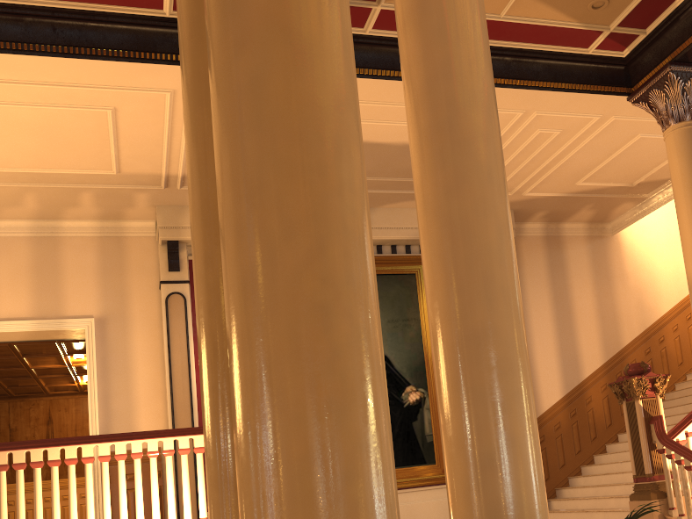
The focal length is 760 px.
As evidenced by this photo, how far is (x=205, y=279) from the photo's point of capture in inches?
98.7

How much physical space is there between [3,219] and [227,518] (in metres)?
9.34

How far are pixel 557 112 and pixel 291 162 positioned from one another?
7874 mm

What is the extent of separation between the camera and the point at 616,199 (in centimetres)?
1194

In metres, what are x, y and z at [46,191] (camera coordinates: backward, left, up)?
(-9.86, 3.65, 0.79)

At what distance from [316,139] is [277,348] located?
47cm

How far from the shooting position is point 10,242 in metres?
10.6

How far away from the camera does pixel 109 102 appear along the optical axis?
8011 mm

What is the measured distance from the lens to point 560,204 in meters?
11.9

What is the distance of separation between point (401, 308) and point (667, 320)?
4.91 m

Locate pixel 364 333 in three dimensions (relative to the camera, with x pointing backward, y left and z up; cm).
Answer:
(-165, -4, -16)

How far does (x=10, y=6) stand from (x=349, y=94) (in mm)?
5372

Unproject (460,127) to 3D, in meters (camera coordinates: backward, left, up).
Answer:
(-2.84, -0.41, 0.47)

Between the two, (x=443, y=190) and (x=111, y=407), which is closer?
(x=443, y=190)

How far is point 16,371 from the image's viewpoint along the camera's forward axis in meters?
12.5

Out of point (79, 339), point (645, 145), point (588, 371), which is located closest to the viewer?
point (645, 145)

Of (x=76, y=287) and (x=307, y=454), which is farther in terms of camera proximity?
(x=76, y=287)

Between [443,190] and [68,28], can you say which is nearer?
[443,190]

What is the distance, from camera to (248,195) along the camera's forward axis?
171 cm

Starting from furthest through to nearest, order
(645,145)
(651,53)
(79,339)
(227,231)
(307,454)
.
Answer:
(79,339) > (645,145) > (651,53) > (227,231) > (307,454)

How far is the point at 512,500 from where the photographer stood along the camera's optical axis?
2.44m

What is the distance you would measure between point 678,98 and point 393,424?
224 inches

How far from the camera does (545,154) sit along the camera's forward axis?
10.1 m
